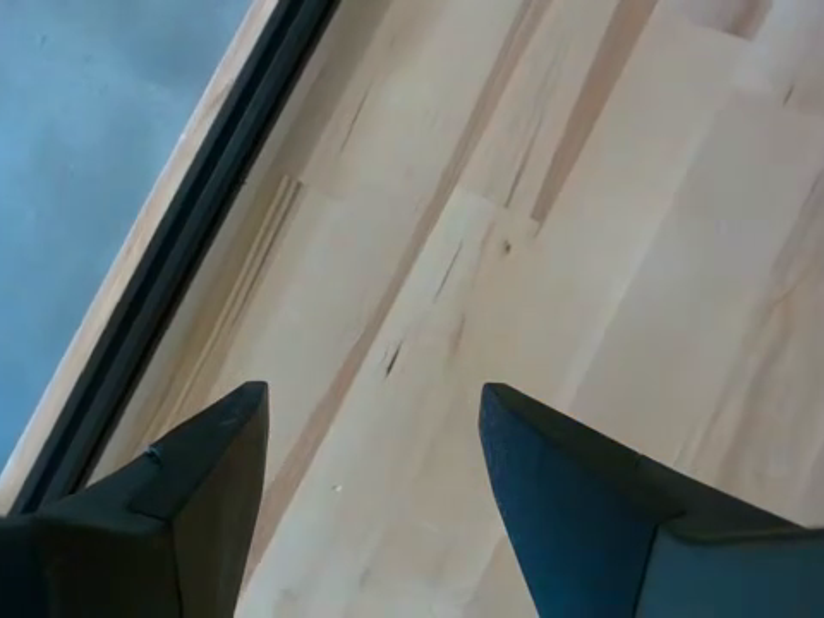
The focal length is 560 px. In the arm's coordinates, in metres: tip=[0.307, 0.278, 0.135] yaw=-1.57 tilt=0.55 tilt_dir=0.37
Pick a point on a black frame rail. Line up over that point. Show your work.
Black frame rail: pixel (175, 241)
Where the gripper would land: (429, 408)
Gap right in the image ≈ -0.118 m
Gap up in the image ≈ 0.081 m
Image right, in the arm's axes = (cos(yaw), sin(yaw)) = (cos(-1.57), sin(-1.57)) = (0.001, -1.000)
Image up, in the arm's axes = (-sin(yaw), cos(yaw)) = (1.000, 0.001)
Move = gap right × image right + gap up × image up = -0.118 × (0.001, -1.000) + 0.081 × (1.000, 0.001) = (0.081, 0.118) m
New position = tip + move = (0.307, 0.278) + (0.081, 0.118) = (0.388, 0.396) m
Distance to move = √(0.081² + 0.118²) = 0.143 m
Lined up before the move (within 0.02 m)? 0.143 ≥ 0.02, so no
